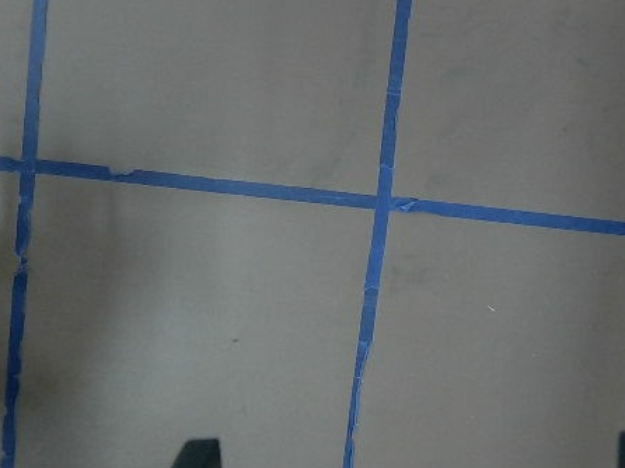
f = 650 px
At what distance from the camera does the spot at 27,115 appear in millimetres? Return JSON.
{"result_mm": 453}
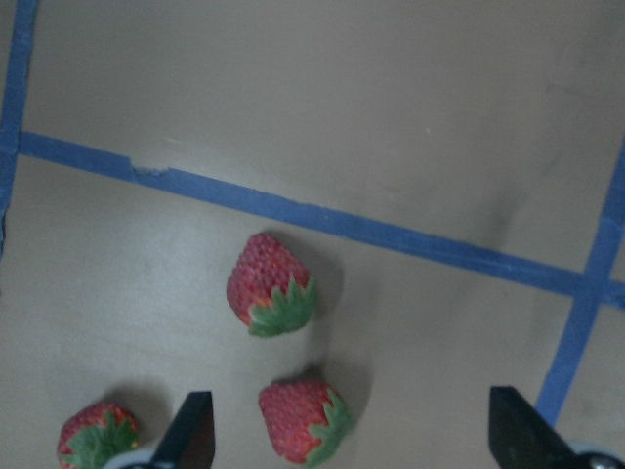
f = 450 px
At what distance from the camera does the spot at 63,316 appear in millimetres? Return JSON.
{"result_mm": 196}
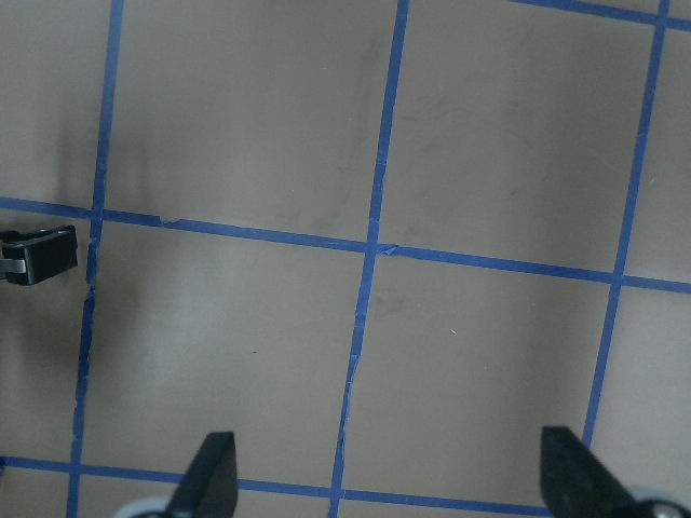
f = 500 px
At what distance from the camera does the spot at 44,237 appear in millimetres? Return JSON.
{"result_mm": 367}
